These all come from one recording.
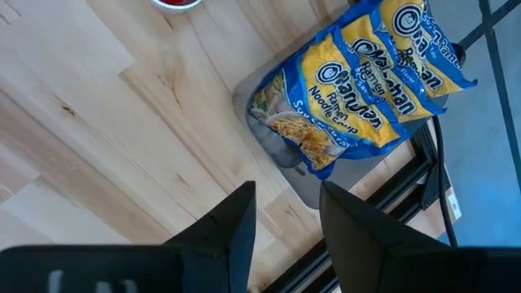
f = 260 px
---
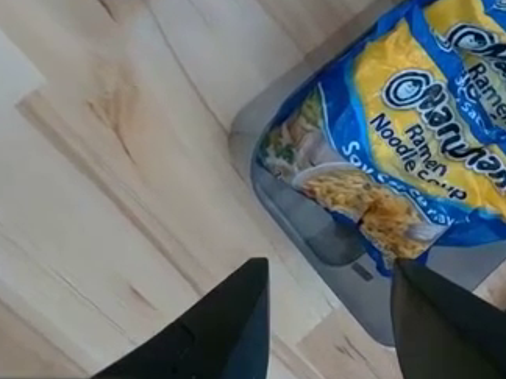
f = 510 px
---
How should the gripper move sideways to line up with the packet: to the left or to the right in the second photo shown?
right

